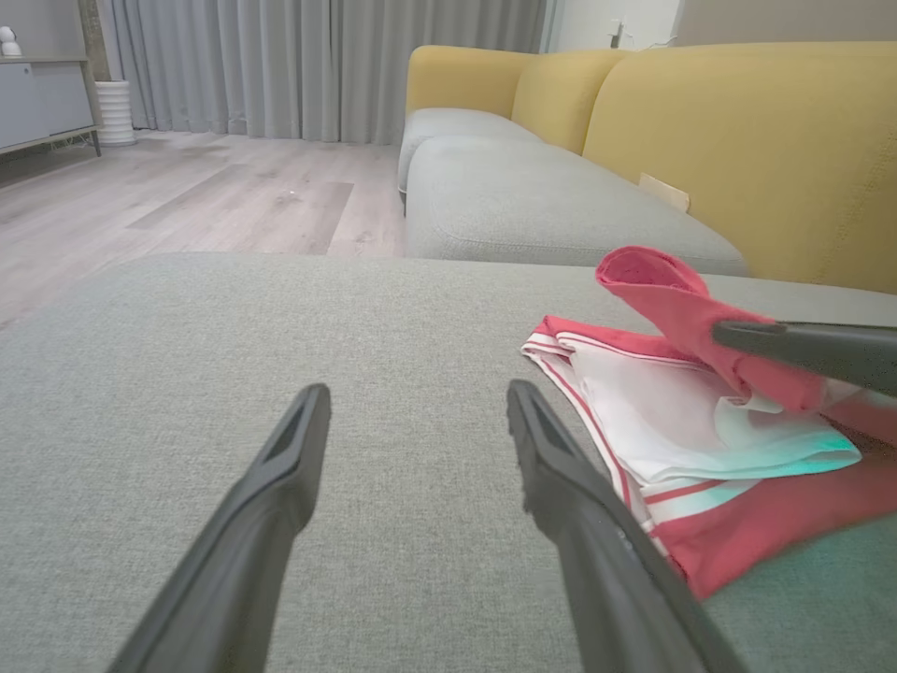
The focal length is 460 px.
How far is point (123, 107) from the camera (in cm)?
275.7
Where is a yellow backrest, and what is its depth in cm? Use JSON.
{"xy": [816, 138], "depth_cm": 68.2}
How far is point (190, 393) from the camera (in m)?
0.281
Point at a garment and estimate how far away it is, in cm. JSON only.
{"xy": [720, 522], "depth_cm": 21.2}
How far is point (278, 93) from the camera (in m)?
3.390
